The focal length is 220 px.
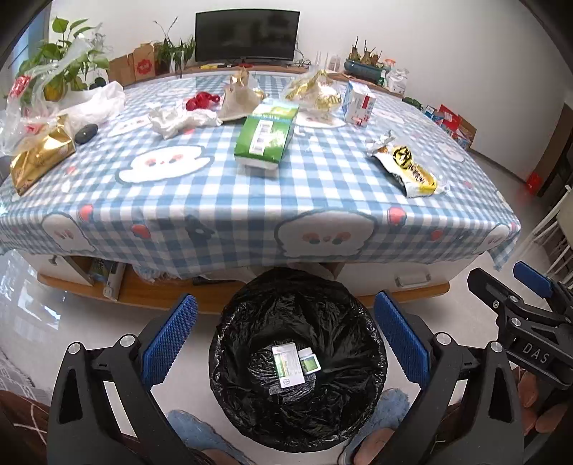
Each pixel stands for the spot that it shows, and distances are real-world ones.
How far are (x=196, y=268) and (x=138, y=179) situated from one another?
0.126 meters

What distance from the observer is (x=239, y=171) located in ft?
0.736

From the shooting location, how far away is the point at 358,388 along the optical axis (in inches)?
11.80

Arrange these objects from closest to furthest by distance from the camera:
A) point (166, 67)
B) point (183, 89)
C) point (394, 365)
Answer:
point (183, 89) < point (394, 365) < point (166, 67)

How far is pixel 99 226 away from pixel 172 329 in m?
0.190

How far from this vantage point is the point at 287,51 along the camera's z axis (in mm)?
1180

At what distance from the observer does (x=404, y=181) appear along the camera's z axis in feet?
0.763

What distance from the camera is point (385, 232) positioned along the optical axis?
22.4 centimetres

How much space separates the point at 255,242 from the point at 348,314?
0.772ft

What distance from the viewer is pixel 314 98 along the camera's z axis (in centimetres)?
31.1

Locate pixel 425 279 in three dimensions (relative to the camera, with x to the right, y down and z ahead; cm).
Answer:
(33.1, 10.4, 43.2)

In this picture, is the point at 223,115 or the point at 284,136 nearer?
the point at 284,136

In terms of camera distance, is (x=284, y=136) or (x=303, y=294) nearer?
(x=284, y=136)

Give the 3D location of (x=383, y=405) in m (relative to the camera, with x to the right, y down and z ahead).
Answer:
(0.257, 0.442, 0.398)

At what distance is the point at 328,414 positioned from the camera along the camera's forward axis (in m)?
0.293

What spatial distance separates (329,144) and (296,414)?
474mm

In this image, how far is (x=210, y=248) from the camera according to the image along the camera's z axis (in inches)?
8.90
